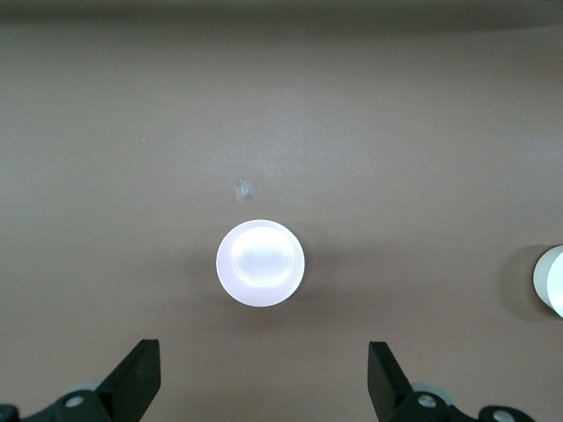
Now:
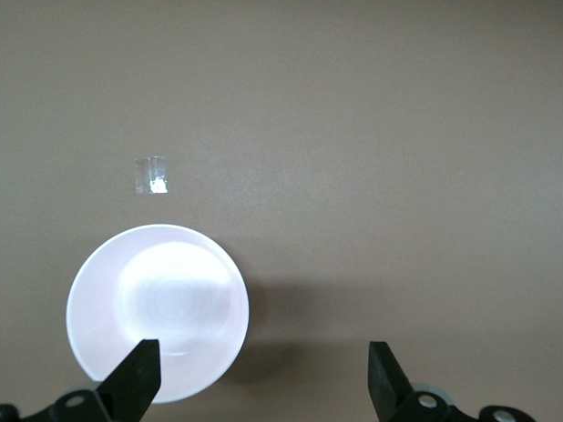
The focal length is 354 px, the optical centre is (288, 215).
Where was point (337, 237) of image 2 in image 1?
[351, 219]
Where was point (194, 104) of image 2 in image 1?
[265, 147]
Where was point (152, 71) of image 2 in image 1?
[240, 130]
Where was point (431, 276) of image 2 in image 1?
[406, 239]
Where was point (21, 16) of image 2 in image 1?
[167, 105]
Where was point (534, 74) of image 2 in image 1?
[472, 111]
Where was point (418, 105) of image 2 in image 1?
[398, 138]
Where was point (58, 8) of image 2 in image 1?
[186, 98]
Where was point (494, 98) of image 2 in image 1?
[446, 129]
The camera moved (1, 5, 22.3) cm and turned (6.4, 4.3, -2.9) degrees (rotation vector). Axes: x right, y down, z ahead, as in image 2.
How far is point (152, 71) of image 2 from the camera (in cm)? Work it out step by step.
In image 1: (240, 130)
Lens distortion: small
Corrected for the turn = (240, 130) rotated by (-6.4, -4.3, 2.9) degrees = (217, 167)
Shift in y = 167 − 71 = 96 px
Pixels from centre = 167 − 215 = -48 px
Depth = (focal length × move down − pixels from centre × move ahead) / shift = (354 × 5 − (-48) × 22.3) / 96 = (1770 − (-1070.4)) / 96 = 2840.4 / 96 = 29.6 cm
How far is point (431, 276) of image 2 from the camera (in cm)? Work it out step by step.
In image 1: (406, 239)
Lens distortion: small
Corrected for the turn = (406, 239) rotated by (-6.4, -4.3, 2.9) degrees = (376, 284)
Shift in x = 376 − 431 = -55 px
Pixels from centre = 376 − 288 = 88 px
Depth = (focal length × move right − pixels from centre × move ahead) / shift = (354 × 1 − 88 × 22.3) / (-55) = (354 − 1962.4) / (-55) = -1608.4 / (-55) = 29.2 cm
